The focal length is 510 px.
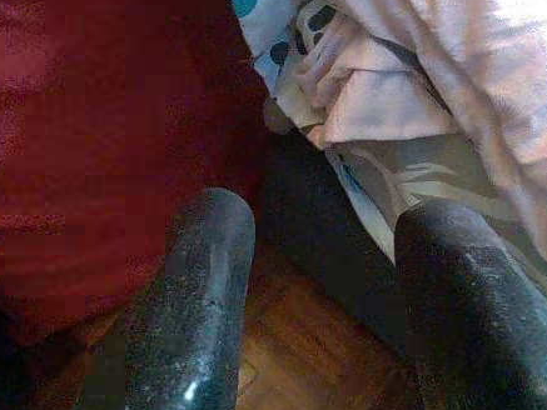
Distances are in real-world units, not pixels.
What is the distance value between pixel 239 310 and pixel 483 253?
38 millimetres

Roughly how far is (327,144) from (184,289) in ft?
0.915

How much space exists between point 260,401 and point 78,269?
27.1 centimetres

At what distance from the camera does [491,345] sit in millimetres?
63

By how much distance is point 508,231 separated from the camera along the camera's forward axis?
1.034 feet

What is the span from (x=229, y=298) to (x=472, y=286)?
0.034 meters

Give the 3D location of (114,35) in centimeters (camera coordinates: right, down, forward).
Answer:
(-11.8, -12.6, 37.4)

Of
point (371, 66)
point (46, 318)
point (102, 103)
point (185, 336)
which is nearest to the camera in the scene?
point (185, 336)

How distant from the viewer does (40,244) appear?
48.5 centimetres

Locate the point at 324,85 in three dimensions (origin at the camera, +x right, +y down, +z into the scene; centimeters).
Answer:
(3.4, -8.1, 34.0)

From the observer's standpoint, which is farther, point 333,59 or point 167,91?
point 167,91

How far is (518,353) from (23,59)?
366mm

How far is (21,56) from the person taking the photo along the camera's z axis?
341mm

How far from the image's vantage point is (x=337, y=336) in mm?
667

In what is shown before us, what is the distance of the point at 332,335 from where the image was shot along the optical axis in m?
0.667

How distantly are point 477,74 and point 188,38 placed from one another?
0.245 metres

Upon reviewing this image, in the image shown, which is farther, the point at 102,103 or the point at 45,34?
the point at 102,103

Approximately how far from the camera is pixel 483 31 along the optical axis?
10.25 inches

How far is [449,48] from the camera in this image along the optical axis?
0.898 feet

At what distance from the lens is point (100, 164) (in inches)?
17.92

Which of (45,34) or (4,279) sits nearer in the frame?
(45,34)

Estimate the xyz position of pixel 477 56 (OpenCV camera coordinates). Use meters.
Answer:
(0.110, -0.080, 0.268)

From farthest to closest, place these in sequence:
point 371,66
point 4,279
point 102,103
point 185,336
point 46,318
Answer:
point 46,318
point 4,279
point 102,103
point 371,66
point 185,336
